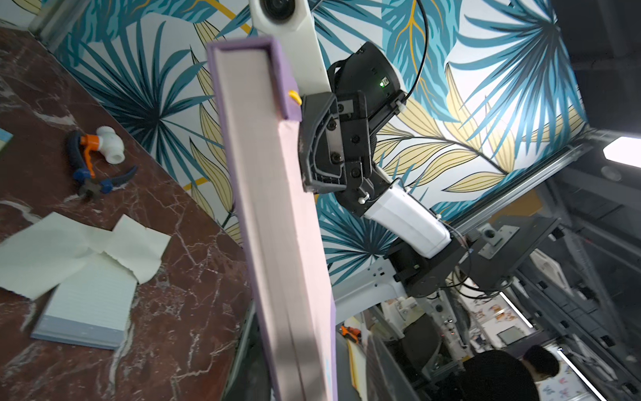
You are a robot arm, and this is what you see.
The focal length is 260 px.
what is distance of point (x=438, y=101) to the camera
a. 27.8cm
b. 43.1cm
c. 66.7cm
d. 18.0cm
c
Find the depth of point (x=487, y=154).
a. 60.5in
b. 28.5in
b
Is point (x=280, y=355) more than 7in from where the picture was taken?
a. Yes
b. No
b
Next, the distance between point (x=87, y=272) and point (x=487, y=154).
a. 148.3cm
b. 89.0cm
b
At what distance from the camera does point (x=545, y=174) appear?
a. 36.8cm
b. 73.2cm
b
